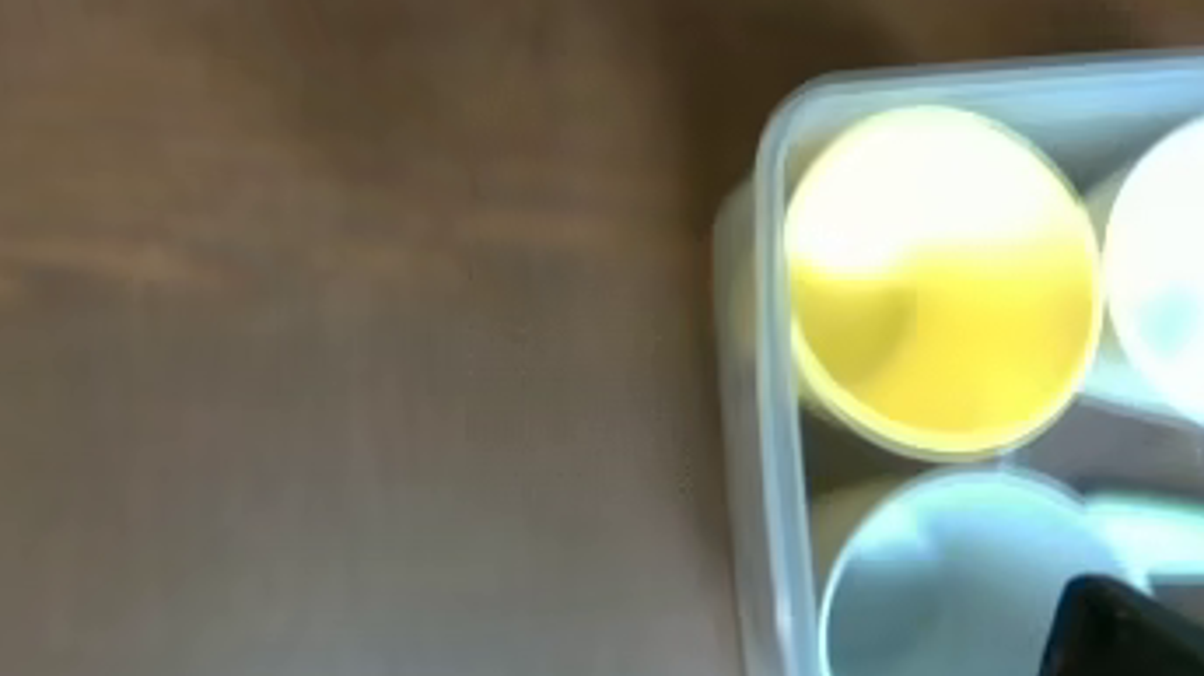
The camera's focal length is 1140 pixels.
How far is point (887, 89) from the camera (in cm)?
25.4
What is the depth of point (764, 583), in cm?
29.6
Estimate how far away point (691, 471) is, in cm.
34.2
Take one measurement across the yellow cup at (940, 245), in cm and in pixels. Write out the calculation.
Real span ≈ 8.0 cm
Opposite edges: (929, 106), (957, 459)
Apparent span = √((957 − 929)² + (459 − 106)²) = 354 px
